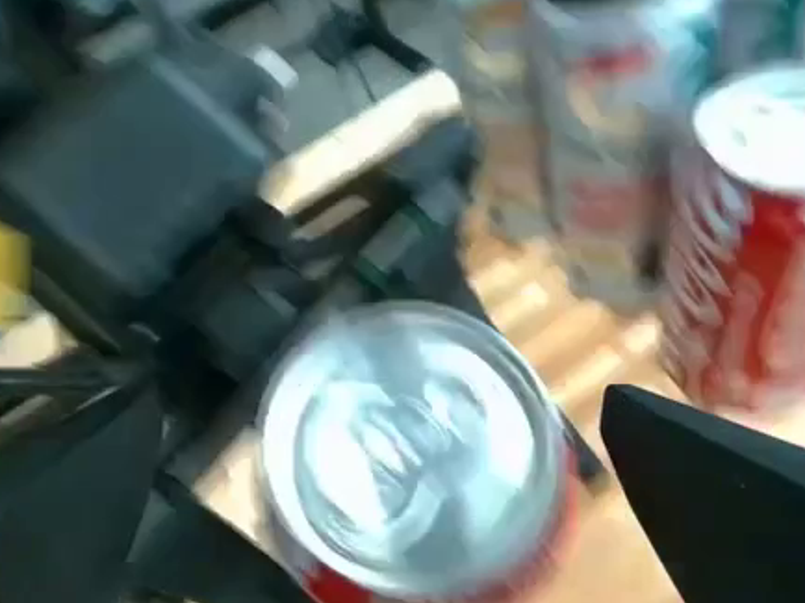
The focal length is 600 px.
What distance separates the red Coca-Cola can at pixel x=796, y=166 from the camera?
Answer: 0.164 m
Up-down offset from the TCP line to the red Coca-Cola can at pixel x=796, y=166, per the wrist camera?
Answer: up by 0.033 m
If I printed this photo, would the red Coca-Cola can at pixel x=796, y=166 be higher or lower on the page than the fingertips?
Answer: higher
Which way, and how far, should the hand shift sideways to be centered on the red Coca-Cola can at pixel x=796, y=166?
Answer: right by 0.116 m
